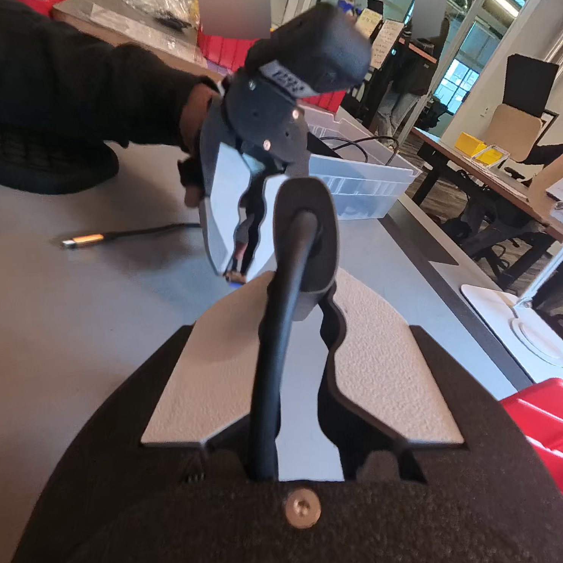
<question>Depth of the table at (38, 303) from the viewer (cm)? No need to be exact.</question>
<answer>22 cm.</answer>
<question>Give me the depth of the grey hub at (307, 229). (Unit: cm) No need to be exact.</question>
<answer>8 cm.</answer>
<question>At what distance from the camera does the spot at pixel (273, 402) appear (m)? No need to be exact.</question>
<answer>0.07 m.</answer>
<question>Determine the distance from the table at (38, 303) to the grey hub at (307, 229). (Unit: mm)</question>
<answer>220 mm.</answer>
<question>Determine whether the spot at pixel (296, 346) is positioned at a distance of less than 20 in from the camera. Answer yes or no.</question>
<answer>Yes.</answer>
